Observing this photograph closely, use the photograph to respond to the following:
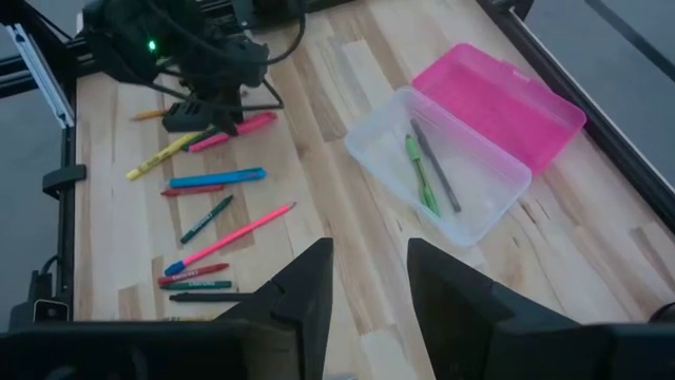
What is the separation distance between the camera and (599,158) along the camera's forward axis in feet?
1.528

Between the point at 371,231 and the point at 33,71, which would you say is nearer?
the point at 371,231

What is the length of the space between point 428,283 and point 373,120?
41.5 centimetres

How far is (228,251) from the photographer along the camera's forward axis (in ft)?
1.432

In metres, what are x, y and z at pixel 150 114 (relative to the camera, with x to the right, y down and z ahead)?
(-0.298, -0.125, 0.542)

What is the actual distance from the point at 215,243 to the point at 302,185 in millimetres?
136

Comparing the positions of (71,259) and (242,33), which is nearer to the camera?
(71,259)

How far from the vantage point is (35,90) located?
1.927 feet

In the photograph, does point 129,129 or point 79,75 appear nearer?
point 129,129

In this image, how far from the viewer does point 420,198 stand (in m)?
0.450

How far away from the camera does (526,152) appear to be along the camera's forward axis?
47.2 centimetres

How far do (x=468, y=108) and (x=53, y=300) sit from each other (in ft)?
1.955

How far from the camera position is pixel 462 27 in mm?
594

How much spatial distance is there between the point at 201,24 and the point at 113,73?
4.24 inches

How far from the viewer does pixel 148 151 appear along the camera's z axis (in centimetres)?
51.4

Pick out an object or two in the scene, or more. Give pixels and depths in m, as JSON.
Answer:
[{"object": "green pen", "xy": [421, 170], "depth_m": 0.461}]

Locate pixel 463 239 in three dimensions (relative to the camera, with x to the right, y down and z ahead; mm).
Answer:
(149, 55, 405)

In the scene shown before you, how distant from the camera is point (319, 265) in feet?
0.274
